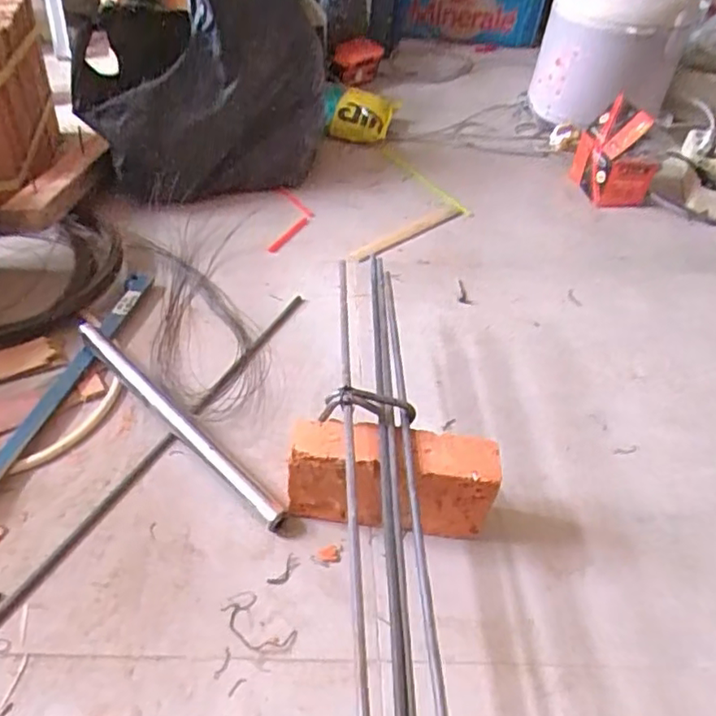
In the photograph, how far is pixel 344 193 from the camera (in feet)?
3.62

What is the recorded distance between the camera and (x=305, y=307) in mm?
880

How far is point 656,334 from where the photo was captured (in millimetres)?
861

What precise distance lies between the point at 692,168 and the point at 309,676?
1081 millimetres

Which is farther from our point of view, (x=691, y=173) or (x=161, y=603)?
(x=691, y=173)

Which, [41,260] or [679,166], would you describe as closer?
[41,260]

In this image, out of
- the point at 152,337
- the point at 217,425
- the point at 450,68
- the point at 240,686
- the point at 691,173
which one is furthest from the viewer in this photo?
the point at 450,68

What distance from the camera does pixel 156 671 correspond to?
492 mm

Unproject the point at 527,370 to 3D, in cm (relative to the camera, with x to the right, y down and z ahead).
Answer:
(21.2, 1.7, 80.4)

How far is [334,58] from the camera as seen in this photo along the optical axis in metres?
1.33

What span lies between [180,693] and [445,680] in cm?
22.0

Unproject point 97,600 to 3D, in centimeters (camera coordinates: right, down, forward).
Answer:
(-23.5, 21.9, 53.6)

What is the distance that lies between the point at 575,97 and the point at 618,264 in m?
0.41

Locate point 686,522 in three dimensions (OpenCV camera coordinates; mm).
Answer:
(333, 169, 650)

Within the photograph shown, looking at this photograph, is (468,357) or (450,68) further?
(450,68)

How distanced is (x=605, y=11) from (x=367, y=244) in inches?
21.49

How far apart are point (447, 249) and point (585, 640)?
605mm

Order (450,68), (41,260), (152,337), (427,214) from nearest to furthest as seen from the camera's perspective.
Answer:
(152,337) → (41,260) → (427,214) → (450,68)

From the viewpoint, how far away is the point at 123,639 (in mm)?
506

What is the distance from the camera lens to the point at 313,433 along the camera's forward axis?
57.4cm

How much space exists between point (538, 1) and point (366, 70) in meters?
0.45

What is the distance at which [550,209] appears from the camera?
111.1 centimetres

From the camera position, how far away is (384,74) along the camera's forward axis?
1.48 meters
